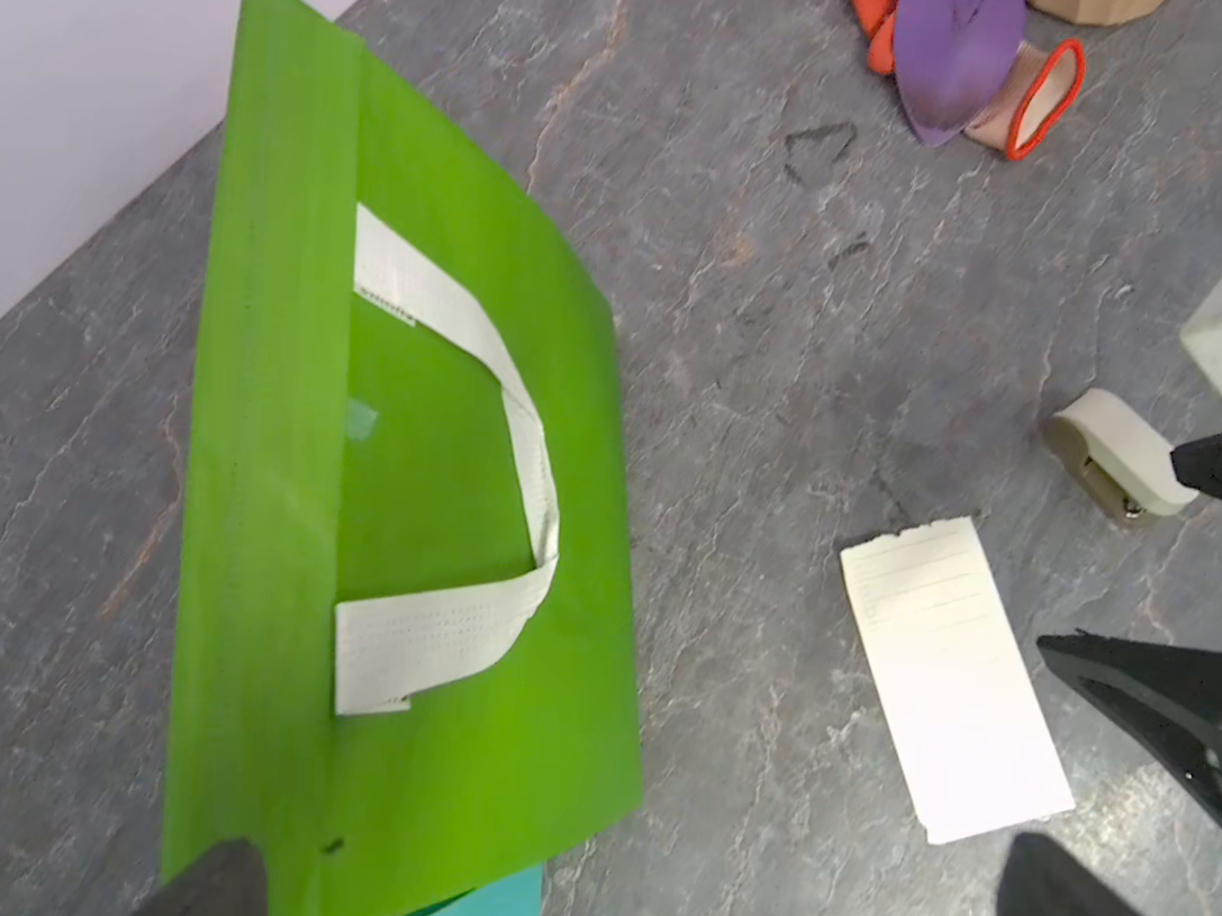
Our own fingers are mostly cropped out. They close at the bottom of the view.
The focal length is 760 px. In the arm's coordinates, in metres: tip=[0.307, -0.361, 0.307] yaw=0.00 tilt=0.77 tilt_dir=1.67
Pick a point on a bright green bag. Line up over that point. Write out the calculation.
Bright green bag: pixel (458, 513)
Going straight down, the gripper lands at: (673, 749)
Offset right in the image ≈ -0.059 m
Offset up in the image ≈ 0.072 m
Image right, in the arm's axes = (cos(yaw), sin(yaw)) = (cos(0.00), sin(0.00)) = (1.000, 0.000)
Image up, in the arm's axes = (-sin(yaw), cos(yaw)) = (0.000, 1.000)
Move = offset right × image right + offset up × image up = -0.059 × (1.000, 0.000) + 0.072 × (0.000, 1.000) = (-0.059, 0.072) m
Target = tip + move = (0.307, -0.361) + (-0.059, 0.072) = (0.248, -0.289) m
Distance to move = √((-0.059)² + 0.072²) = 0.093 m
Lined up to begin with (within 0.02 m)? 0.093 ≥ 0.02, so no
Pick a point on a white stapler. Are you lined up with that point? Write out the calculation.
White stapler: pixel (1119, 454)
Going straight down, the gripper lands at: (673, 749)
Offset right in the image ≈ 0.210 m
Offset up in the image ≈ 0.122 m
Image right, in the arm's axes = (cos(yaw), sin(yaw)) = (cos(0.00), sin(0.00)) = (1.000, 0.000)
Image up, in the arm's axes = (-sin(yaw), cos(yaw)) = (0.000, 1.000)
Move = offset right × image right + offset up × image up = 0.210 × (1.000, 0.000) + 0.122 × (0.000, 1.000) = (0.210, 0.122) m
Target = tip + move = (0.307, -0.361) + (0.210, 0.122) = (0.517, -0.239) m
Distance to move = √(0.210² + 0.122²) = 0.243 m
Lined up (within 0.02 m)? 0.243 ≥ 0.02, so no
